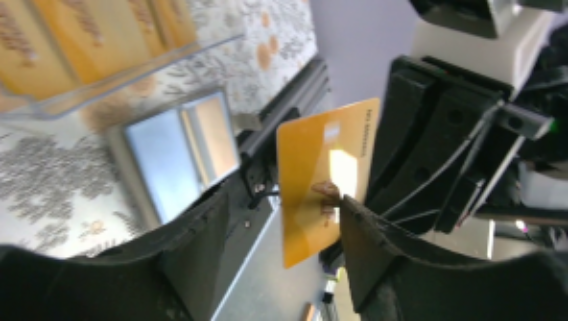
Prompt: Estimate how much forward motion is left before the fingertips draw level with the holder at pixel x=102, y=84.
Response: 3.9 inches

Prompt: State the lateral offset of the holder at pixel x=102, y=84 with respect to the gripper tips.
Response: Left by 5.2 inches

